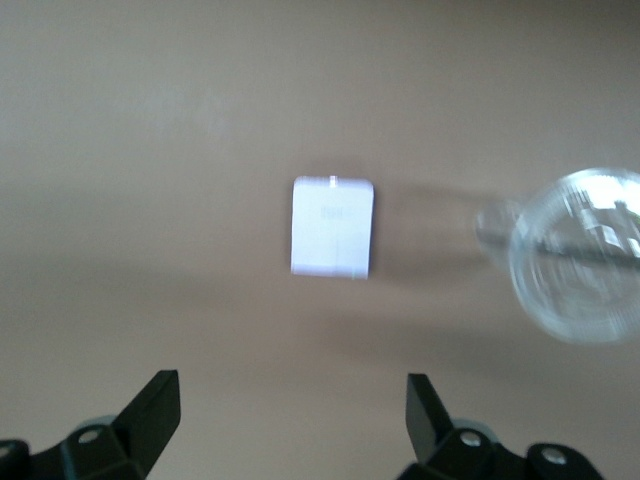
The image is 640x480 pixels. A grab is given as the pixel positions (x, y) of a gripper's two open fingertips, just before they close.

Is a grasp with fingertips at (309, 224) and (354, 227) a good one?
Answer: No

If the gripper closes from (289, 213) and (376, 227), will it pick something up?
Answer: Yes

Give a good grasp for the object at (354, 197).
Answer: [[285, 223], [379, 230]]

